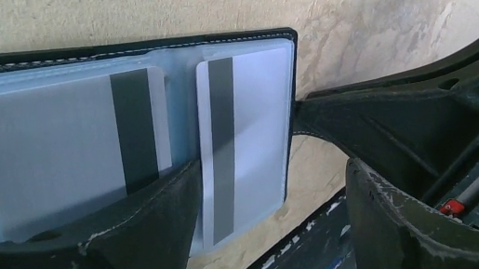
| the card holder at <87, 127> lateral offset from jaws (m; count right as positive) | -0.055 |
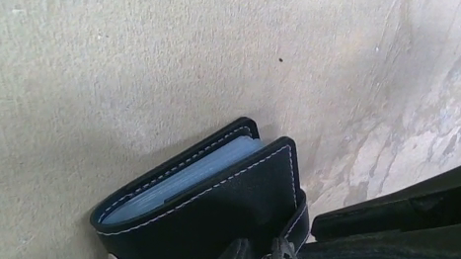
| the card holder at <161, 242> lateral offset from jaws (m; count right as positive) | -0.033 |
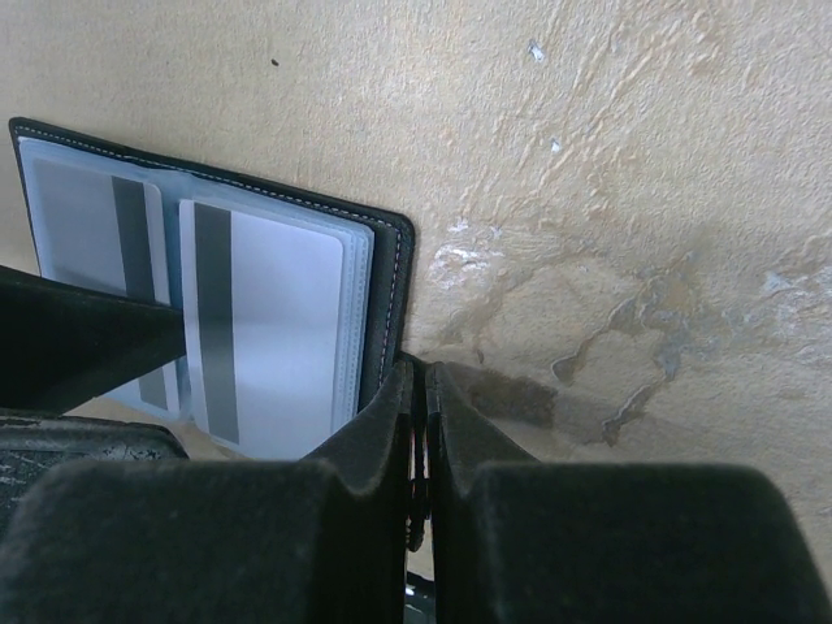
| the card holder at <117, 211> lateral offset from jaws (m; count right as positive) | -0.098 |
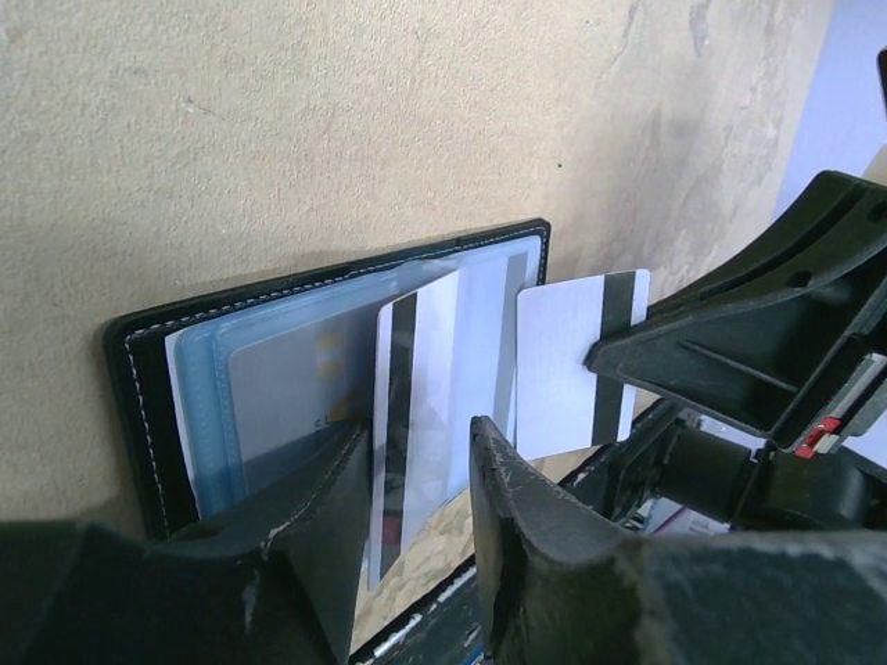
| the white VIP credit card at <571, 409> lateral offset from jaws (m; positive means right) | 0.060 |
